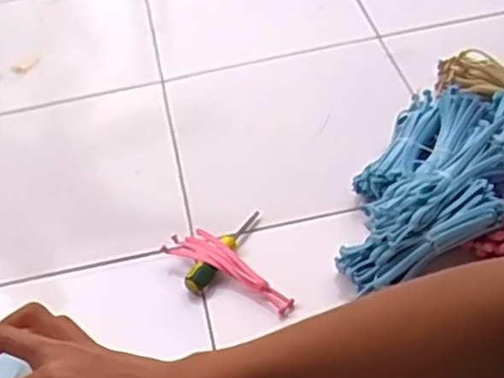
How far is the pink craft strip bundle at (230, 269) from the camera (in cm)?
89.9
